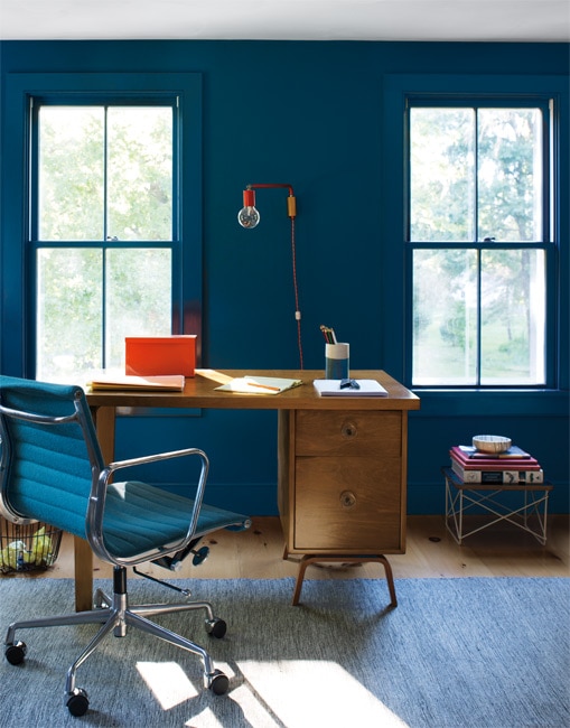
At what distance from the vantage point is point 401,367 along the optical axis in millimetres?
3926

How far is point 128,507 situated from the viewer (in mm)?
2363

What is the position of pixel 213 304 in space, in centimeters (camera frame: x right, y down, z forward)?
(-35, -30, 387)

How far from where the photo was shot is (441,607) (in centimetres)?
282

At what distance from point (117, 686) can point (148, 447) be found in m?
1.73

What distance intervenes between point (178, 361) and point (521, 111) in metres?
2.23

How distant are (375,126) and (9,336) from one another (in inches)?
82.0

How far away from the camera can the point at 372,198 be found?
3867 millimetres

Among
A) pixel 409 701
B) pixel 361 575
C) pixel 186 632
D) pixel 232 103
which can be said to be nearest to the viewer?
pixel 409 701

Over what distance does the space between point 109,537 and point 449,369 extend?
2341 mm

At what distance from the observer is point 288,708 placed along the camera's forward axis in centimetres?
217

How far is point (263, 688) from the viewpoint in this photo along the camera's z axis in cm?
227

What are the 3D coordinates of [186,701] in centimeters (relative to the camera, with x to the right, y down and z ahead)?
(-28, 94, 219)

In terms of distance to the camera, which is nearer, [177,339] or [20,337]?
[177,339]

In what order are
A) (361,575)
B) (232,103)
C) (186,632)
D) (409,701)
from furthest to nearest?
(232,103)
(361,575)
(186,632)
(409,701)

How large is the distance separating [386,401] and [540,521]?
1428mm

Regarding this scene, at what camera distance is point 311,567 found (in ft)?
10.7

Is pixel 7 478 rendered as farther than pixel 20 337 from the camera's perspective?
No

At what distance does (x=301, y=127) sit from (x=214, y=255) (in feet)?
2.50

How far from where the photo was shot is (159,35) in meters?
3.73

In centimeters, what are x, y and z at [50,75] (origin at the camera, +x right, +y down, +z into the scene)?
(-113, -139, 378)

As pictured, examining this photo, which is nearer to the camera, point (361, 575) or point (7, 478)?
point (7, 478)

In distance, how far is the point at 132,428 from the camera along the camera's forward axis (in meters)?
3.89
